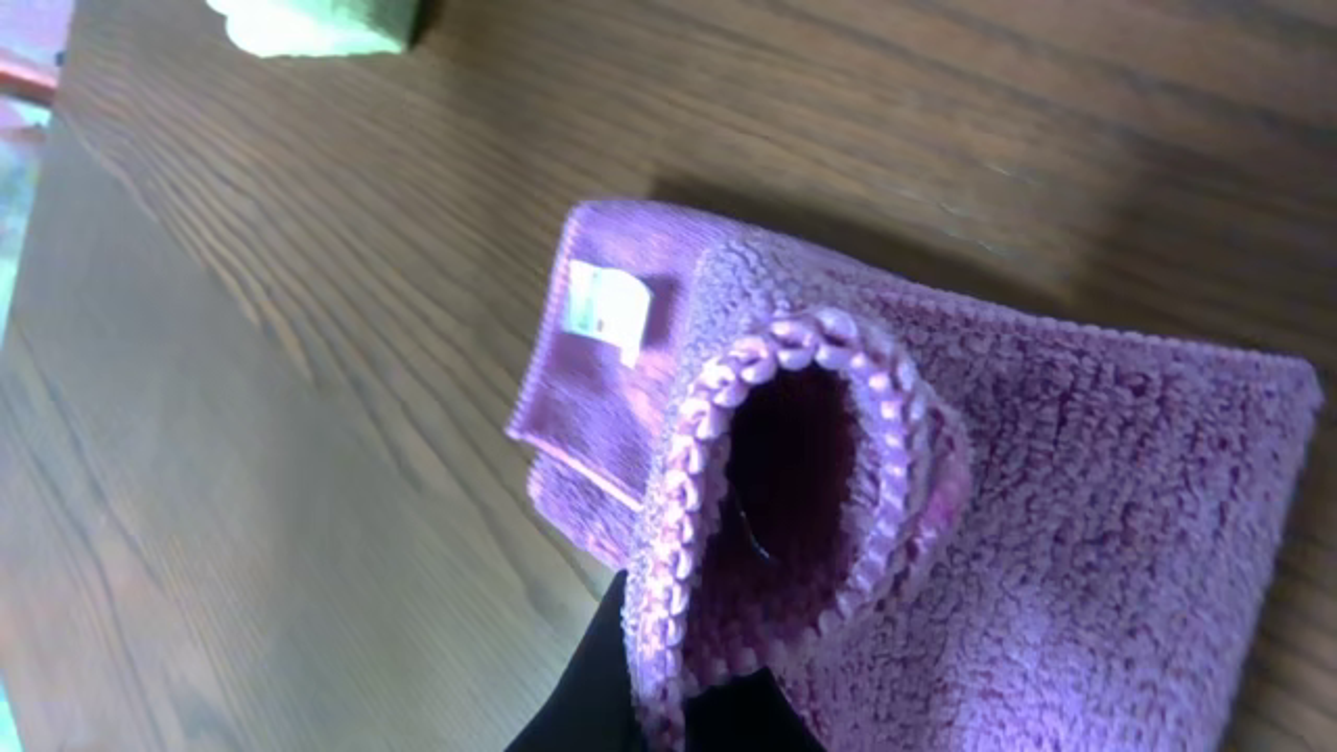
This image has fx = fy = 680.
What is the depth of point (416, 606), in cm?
26.1
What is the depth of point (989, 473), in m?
0.116
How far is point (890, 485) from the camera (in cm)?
7.4
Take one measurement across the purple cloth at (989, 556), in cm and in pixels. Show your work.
Actual size ≈ 16.1 cm
Endpoints: (532, 444), (1254, 622)
Size in the image = √((1254 - 532)² + (622 - 444)²) = 744 px
